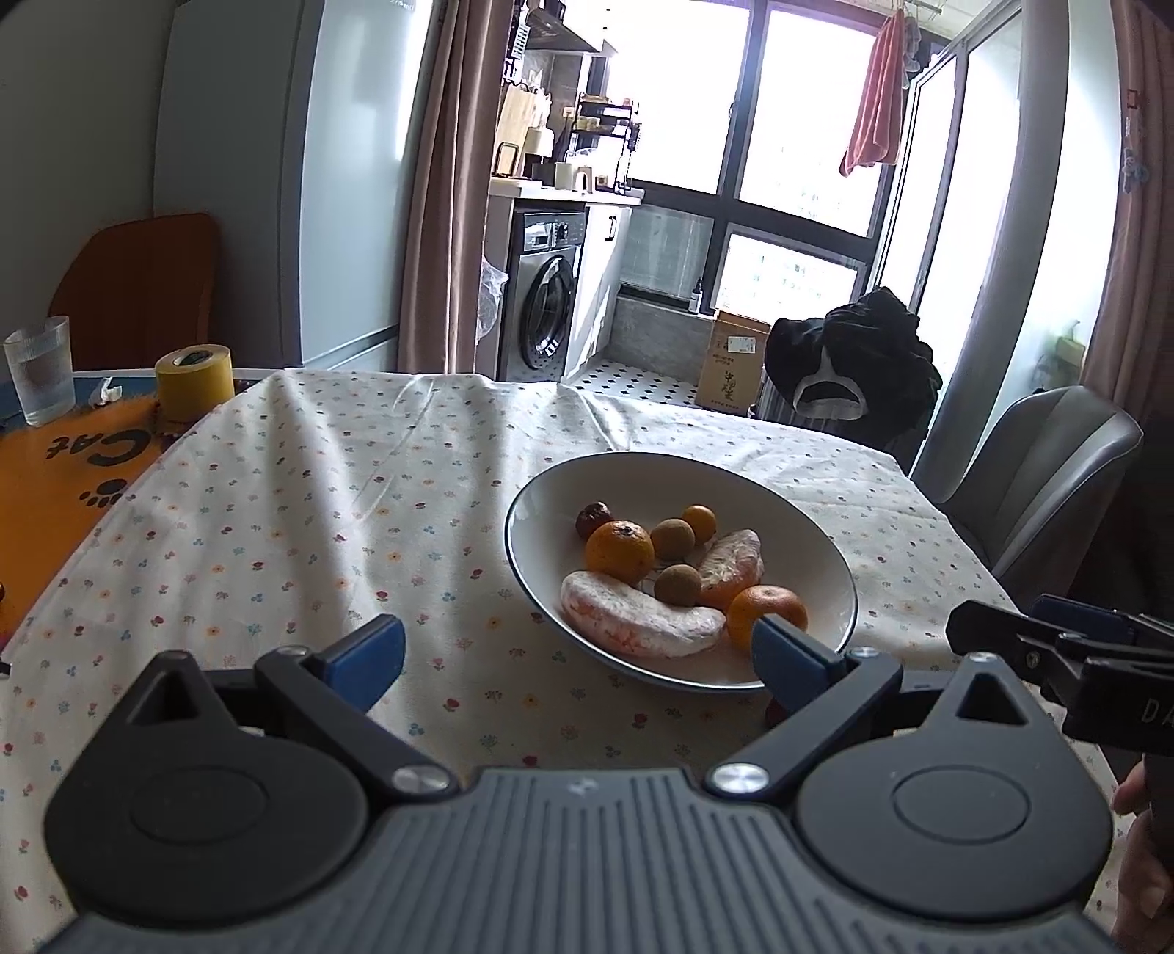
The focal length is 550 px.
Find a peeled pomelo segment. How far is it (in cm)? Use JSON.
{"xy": [625, 621], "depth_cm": 25.4}
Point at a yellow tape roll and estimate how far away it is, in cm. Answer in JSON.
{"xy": [193, 379], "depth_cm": 38.9}
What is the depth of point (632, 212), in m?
2.57
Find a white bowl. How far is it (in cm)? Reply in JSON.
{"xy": [646, 488], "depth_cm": 37.3}
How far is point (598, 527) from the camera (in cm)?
33.0
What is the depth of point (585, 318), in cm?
239.4
